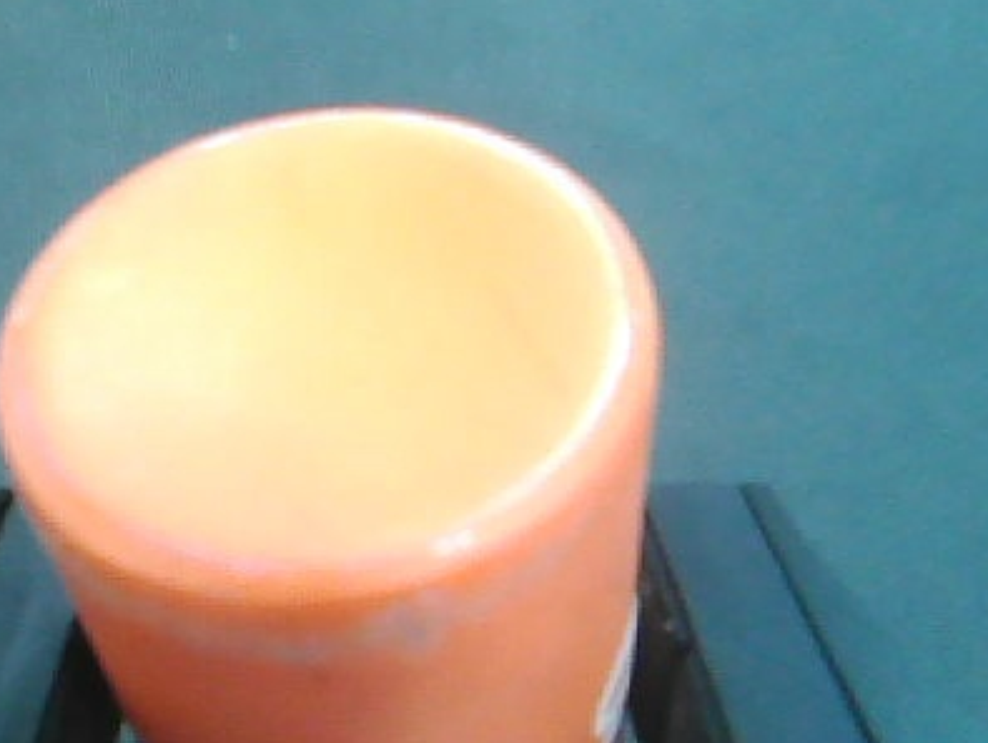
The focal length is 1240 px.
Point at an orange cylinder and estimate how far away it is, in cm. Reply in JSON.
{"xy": [339, 395], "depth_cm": 8.0}
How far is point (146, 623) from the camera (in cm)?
7.6
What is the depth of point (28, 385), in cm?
8.3
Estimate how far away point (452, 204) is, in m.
0.091
